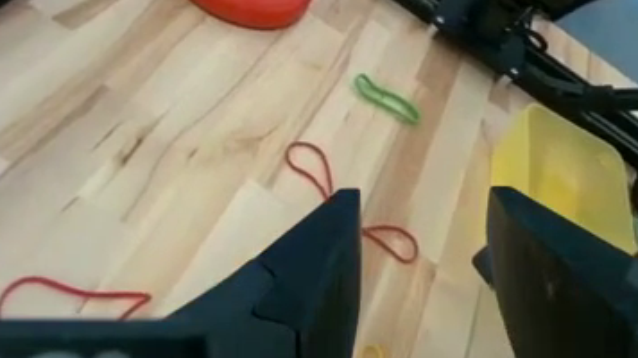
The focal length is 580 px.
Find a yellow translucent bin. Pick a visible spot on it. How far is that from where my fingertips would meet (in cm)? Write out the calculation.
Where the fingertips would meet: at (432, 214), depth: about 11.0 cm
Yellow translucent bin: at (551, 160), depth: about 64.8 cm
Forward = object depth - fingertip depth = 64.8 - 11.0 = 53.8 cm
Right of the fingertips: about 18.3 cm
Down from the fingertips: about 3.4 cm
Straight-line distance = sqrt(forward^2 + right^2 + down^2) = sqrt(53.8^2 + 18.3^2 + 3.4^2) = 56.9 cm
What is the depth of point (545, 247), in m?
0.080
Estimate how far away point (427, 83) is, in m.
0.639
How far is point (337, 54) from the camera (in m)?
0.596
